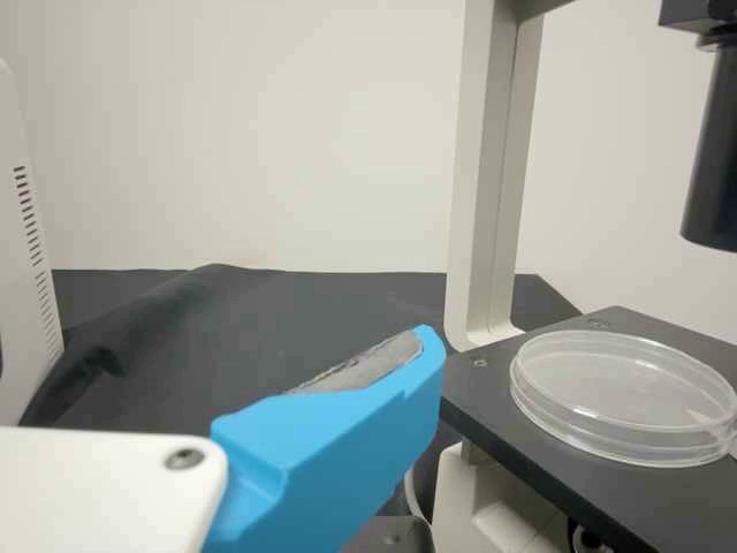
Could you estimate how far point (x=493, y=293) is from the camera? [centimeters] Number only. 31.9
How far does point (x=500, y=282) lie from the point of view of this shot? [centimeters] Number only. 32.0
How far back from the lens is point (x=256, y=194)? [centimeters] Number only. 106.0
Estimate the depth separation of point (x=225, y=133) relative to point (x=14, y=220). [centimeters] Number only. 52.0
